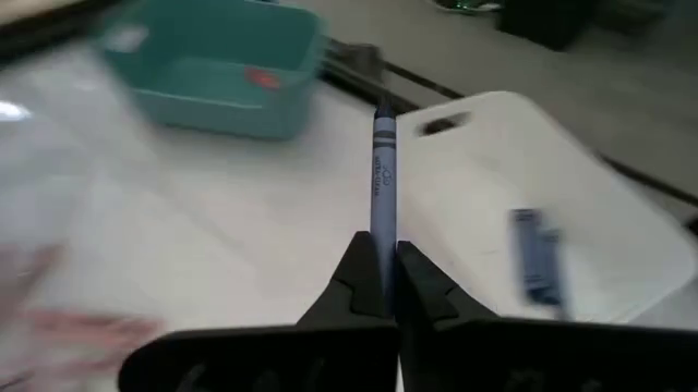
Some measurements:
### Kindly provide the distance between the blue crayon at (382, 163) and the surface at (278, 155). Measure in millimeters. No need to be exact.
317

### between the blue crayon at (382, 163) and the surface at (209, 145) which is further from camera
surface at (209, 145)

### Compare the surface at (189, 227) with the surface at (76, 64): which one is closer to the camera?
surface at (189, 227)

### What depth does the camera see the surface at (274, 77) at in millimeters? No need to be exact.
427

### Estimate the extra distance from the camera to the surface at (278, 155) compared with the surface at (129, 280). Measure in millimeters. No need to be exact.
110

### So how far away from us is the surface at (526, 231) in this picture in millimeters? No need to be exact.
332

